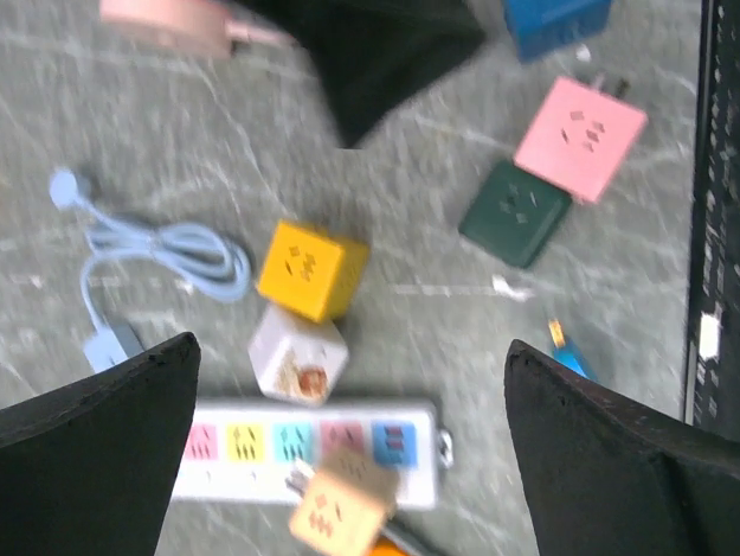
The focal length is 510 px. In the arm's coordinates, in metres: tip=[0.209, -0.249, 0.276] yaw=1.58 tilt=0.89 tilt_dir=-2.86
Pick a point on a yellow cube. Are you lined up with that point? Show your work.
Yellow cube: pixel (313, 270)
Spot straight below the gripper: (473, 297)
Gap right in the image ≈ -0.109 m
Gap up in the image ≈ 0.019 m
Image right, in the arm's axes = (cos(yaw), sin(yaw)) = (cos(1.58), sin(1.58)) = (-0.009, 1.000)
Image up, in the arm's axes = (-sin(yaw), cos(yaw)) = (-1.000, -0.009)
Move = gap right · image right + gap up · image up = -0.109 · (-0.009, 1.000) + 0.019 · (-1.000, -0.009) = (-0.018, -0.109) m
Target = tip + move = (0.209, -0.249) + (-0.018, -0.109) = (0.191, -0.358) m
Length of the move = √((-0.018)² + (-0.109)²) = 0.110 m
Lined up (within 0.02 m)? 0.110 ≥ 0.02, so no
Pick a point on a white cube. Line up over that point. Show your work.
White cube: pixel (295, 352)
Spot straight below the gripper: (473, 297)
Gap right in the image ≈ -0.118 m
Gap up in the image ≈ -0.041 m
Image right, in the arm's axes = (cos(yaw), sin(yaw)) = (cos(1.58), sin(1.58)) = (-0.009, 1.000)
Image up, in the arm's axes = (-sin(yaw), cos(yaw)) = (-1.000, -0.009)
Move = gap right · image right + gap up · image up = -0.118 · (-0.009, 1.000) + (-0.041) · (-1.000, -0.009) = (0.042, -0.118) m
Target = tip + move = (0.209, -0.249) + (0.042, -0.118) = (0.251, -0.367) m
Length of the move = √(0.042² + (-0.118)²) = 0.125 m
Lined up already (within 0.02 m)? 0.125 ≥ 0.02, so no
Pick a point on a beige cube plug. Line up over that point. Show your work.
Beige cube plug: pixel (343, 513)
Spot straight below the gripper: (473, 297)
Gap right in the image ≈ -0.071 m
Gap up in the image ≈ -0.144 m
Image right, in the arm's axes = (cos(yaw), sin(yaw)) = (cos(1.58), sin(1.58)) = (-0.009, 1.000)
Image up, in the arm's axes = (-sin(yaw), cos(yaw)) = (-1.000, -0.009)
Move = gap right · image right + gap up · image up = -0.071 · (-0.009, 1.000) + (-0.144) · (-1.000, -0.009) = (0.145, -0.070) m
Target = tip + move = (0.209, -0.249) + (0.145, -0.070) = (0.354, -0.319) m
Length of the move = √(0.145² + (-0.070)²) = 0.161 m
Lined up already (within 0.02 m)? 0.161 ≥ 0.02, so no
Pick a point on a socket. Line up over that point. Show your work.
Socket: pixel (262, 445)
Spot straight below the gripper: (473, 297)
Gap right in the image ≈ -0.162 m
Gap up in the image ≈ -0.125 m
Image right, in the arm's axes = (cos(yaw), sin(yaw)) = (cos(1.58), sin(1.58)) = (-0.009, 1.000)
Image up, in the arm's axes = (-sin(yaw), cos(yaw)) = (-1.000, -0.009)
Move = gap right · image right + gap up · image up = -0.162 · (-0.009, 1.000) + (-0.125) · (-1.000, -0.009) = (0.126, -0.161) m
Target = tip + move = (0.209, -0.249) + (0.126, -0.161) = (0.335, -0.410) m
Length of the move = √(0.126² + (-0.161)²) = 0.204 m
Lined up already (within 0.02 m)? 0.204 ≥ 0.02, so no
